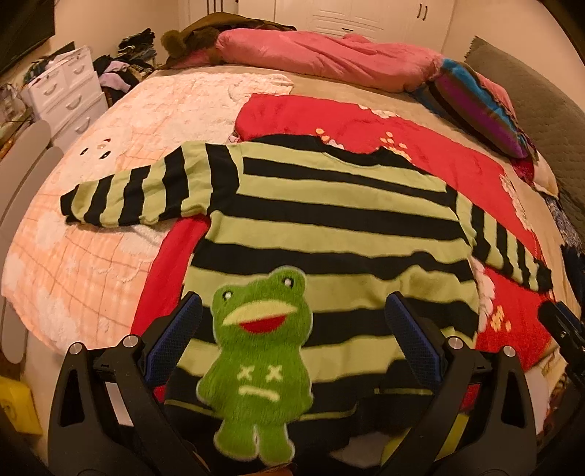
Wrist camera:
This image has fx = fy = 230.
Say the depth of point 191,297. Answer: Approximately 10.1 cm
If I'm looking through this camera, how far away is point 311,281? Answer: Approximately 25.2 cm
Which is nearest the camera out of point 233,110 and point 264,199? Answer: Point 264,199
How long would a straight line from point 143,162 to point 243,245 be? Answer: Approximately 30.8 cm
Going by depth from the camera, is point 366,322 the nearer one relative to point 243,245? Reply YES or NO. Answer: YES
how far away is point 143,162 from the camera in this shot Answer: Approximately 37.2 cm
